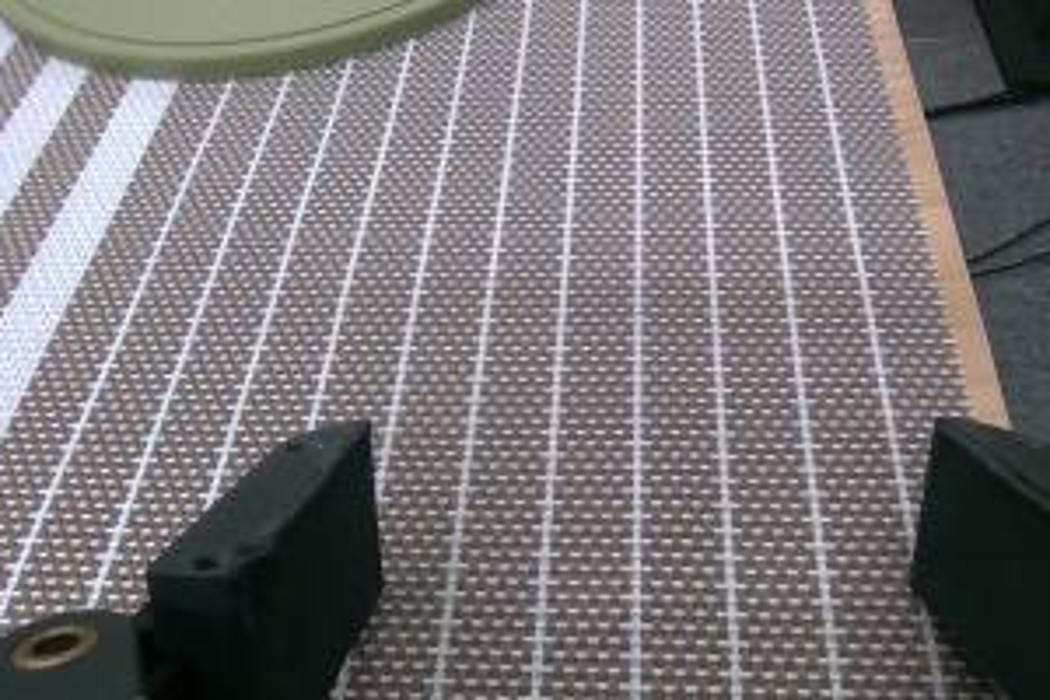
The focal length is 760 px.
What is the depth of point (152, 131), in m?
0.159
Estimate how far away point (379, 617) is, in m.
0.104
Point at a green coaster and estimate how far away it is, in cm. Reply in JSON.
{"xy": [176, 40], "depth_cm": 16.9}
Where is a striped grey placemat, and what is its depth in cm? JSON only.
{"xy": [540, 236], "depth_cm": 13.9}
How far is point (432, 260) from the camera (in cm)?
13.7
